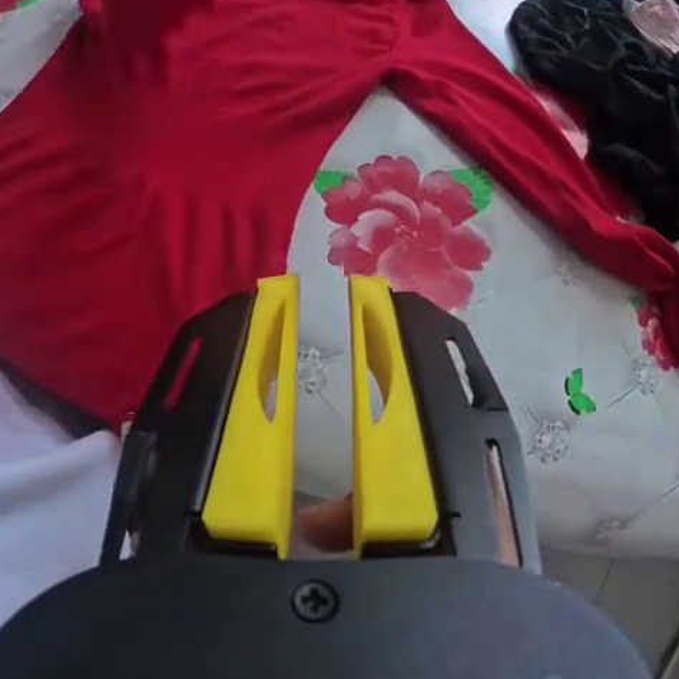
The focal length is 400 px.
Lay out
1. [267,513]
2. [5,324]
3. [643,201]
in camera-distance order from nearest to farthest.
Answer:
1. [267,513]
2. [5,324]
3. [643,201]

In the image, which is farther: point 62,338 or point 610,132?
point 610,132

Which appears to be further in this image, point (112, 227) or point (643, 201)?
point (643, 201)

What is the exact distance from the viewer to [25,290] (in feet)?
0.754

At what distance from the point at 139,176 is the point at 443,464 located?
0.936 feet

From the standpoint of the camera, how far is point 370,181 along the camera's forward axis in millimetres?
290

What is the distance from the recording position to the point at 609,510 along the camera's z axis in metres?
0.273

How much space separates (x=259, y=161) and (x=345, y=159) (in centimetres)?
6.7

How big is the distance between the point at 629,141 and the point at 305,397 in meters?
0.390

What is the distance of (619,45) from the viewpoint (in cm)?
30.6

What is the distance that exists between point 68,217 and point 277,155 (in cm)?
16.6

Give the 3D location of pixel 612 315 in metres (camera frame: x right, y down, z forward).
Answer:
(0.231, -0.014, 0.298)

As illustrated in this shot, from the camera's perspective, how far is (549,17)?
13.67 inches

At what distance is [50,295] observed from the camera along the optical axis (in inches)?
9.18

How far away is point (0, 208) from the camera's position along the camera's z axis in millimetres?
231

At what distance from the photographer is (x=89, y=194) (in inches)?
9.70

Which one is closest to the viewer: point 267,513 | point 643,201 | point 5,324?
point 267,513

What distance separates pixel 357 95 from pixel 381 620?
0.341 m

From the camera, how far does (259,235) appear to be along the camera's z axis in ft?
0.870

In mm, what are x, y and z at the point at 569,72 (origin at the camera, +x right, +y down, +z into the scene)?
(248, -264, 320)

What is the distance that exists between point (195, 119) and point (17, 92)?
8.13 inches

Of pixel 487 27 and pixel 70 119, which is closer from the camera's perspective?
pixel 70 119

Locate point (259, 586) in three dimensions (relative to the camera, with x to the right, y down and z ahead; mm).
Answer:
(-10, 34, 49)
